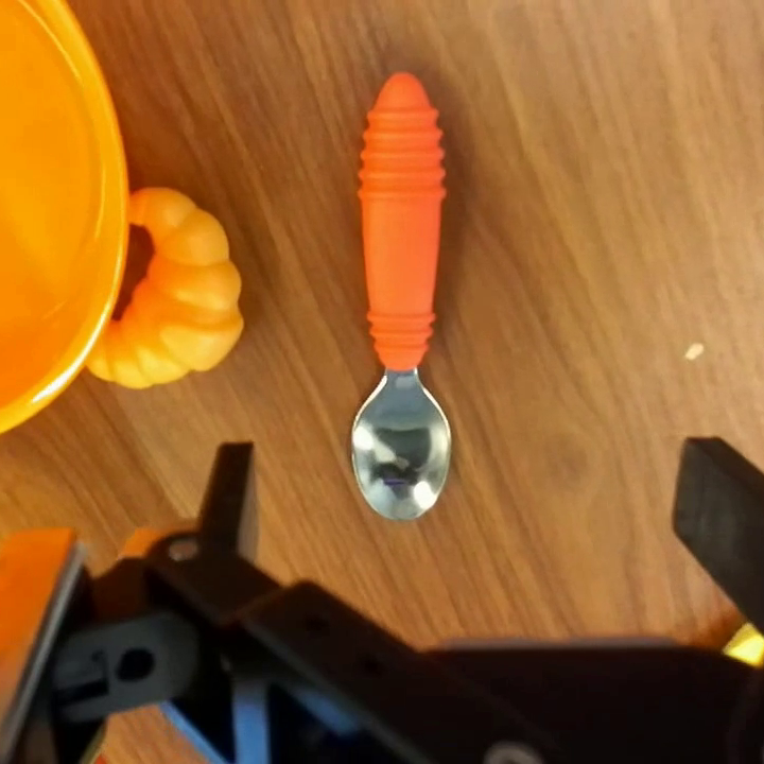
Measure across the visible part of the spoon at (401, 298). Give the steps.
Physical span ≈ 14.5 cm
Opposite edges: (401, 72), (401, 520)
Apparent span = 520 - 72 = 448 px
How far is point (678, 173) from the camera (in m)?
0.223
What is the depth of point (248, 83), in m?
0.230
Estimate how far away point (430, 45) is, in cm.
22.0
